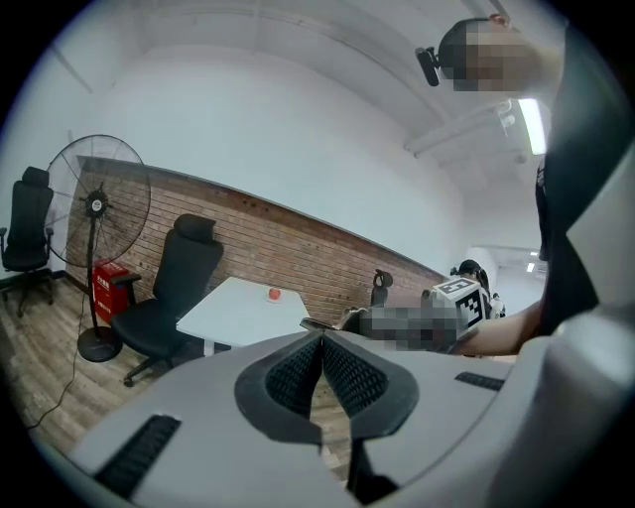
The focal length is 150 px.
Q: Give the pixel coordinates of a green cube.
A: I'd need a view that shows the green cube, and this one doesn't.
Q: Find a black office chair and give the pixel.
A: 184,288
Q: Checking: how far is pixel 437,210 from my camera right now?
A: That's 178.9 centimeters.
